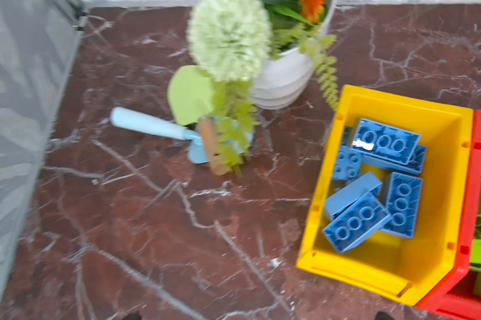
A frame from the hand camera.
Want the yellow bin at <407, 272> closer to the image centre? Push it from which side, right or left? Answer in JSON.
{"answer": "right"}

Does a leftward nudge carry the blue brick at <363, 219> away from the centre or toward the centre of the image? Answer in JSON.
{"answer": "toward the centre"}

